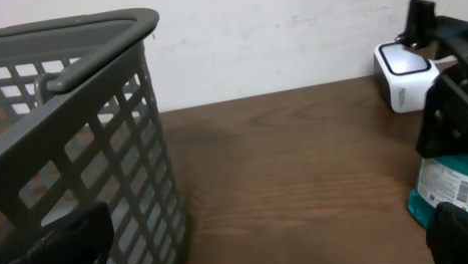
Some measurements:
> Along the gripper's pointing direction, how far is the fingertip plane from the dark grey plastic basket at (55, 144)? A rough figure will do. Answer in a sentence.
Projected onto the approach axis, the distance from the fingertips to the dark grey plastic basket at (55, 144) comes to 8 cm.
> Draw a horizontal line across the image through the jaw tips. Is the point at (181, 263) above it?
No.
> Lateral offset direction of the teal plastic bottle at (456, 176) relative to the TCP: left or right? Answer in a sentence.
Horizontally, the teal plastic bottle at (456, 176) is offset from the gripper to the right.
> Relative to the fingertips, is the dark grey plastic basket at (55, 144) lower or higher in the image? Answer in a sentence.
In the image, the dark grey plastic basket at (55, 144) appears higher than the fingertips.
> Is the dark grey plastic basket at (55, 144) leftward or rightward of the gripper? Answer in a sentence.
Relative to my fingers, the dark grey plastic basket at (55, 144) is on my left.
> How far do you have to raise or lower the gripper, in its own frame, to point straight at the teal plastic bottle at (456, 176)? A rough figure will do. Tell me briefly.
Shift 12 cm down.
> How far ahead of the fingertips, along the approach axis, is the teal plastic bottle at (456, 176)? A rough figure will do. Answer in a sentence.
Along the gripper's pointing direction, the teal plastic bottle at (456, 176) lies ahead of the fingertips by 17 cm.
